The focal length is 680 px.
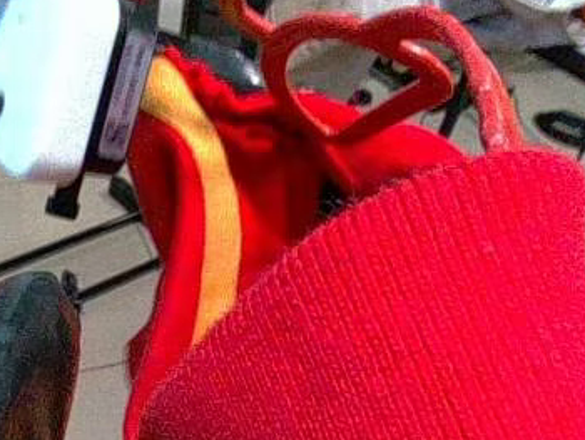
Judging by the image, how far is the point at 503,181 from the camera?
6.4cm

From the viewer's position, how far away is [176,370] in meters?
0.069

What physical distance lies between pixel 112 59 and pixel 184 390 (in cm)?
12.2

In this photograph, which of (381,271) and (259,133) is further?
(259,133)

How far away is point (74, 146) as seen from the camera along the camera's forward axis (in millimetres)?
163

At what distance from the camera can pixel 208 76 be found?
0.203 meters

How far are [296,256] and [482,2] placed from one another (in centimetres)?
66.3

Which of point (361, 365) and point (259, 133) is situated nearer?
point (361, 365)

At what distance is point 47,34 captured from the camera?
0.156 meters

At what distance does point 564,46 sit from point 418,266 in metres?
0.655

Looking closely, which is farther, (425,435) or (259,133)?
(259,133)

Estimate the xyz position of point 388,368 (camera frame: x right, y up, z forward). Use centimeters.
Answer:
(0.8, -1.3, 6.0)

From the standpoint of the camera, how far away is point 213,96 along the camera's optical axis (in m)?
0.200

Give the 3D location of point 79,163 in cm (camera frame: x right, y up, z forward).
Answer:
(-5.4, 1.4, 16.6)

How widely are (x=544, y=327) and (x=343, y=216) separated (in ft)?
0.067

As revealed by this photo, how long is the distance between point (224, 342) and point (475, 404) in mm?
23

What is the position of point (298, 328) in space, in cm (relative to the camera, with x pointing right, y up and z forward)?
(0.0, -1.0, 6.2)

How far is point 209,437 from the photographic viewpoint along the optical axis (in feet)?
0.219

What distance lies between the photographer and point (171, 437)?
70 millimetres

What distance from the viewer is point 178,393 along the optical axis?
68 millimetres

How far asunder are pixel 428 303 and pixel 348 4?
716mm
